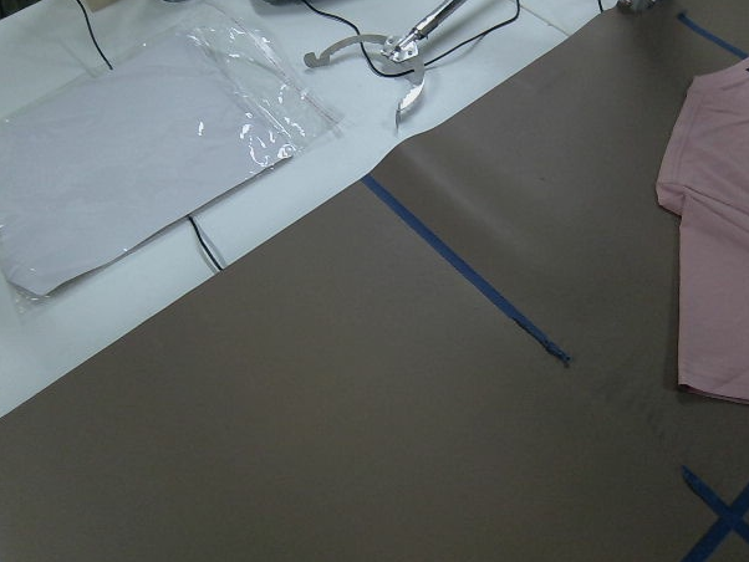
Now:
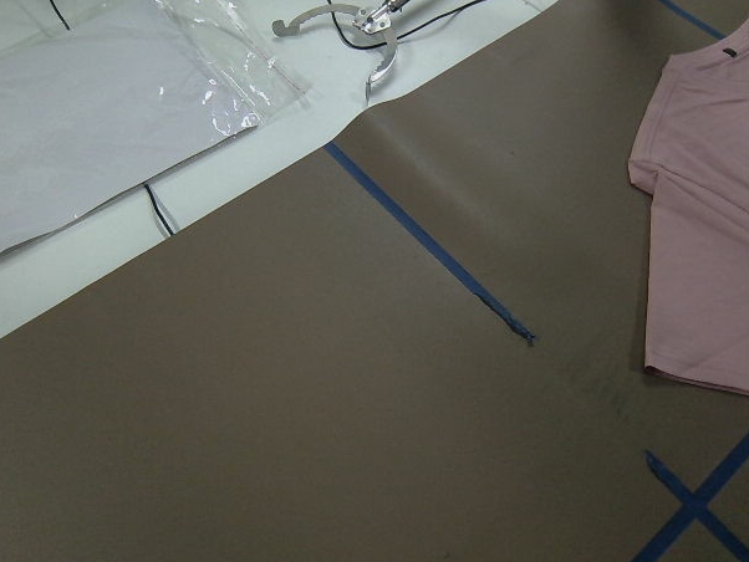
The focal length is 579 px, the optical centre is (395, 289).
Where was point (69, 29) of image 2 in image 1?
[111, 68]
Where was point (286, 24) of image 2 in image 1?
[317, 56]
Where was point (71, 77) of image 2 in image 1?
[117, 115]
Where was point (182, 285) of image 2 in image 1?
[235, 316]
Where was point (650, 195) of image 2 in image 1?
[678, 216]
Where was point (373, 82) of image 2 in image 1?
[403, 109]
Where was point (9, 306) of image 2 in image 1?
[69, 336]
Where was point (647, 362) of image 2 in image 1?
[680, 380]
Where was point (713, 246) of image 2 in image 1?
[742, 265]
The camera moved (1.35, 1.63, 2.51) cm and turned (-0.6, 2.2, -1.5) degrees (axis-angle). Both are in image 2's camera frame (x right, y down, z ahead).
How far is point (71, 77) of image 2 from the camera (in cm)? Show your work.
Match in image 1: (117, 115)
Lens distortion: small
With the camera's turn undone = (117, 115) rotated by (0.6, -2.2, 1.5) degrees = (93, 97)
Disparity in x = 93 - 71 = 22 px
Pixels from centre = 93 - 395 = -302 px
Depth = (focal length * move right - pixels from centre * move ahead) / disparity = (579 * 1.35 - (-302) * 2.51) / 22 = (781.65 - (-758.02)) / 22 = 1539.67 / 22 = 70.0 cm
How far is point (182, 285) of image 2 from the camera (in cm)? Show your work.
Match in image 1: (235, 316)
Lens distortion: small
With the camera's turn undone = (235, 316) rotated by (0.6, -2.2, 1.5) degrees = (210, 306)
Disparity in x = 210 - 182 = 28 px
Pixels from centre = 210 - 395 = -185 px
Depth = (focal length * move right - pixels from centre * move ahead) / disparity = (579 * 1.35 - (-185) * 2.51) / 28 = (781.65 - (-464.35)) / 28 = 1246 / 28 = 44.5 cm
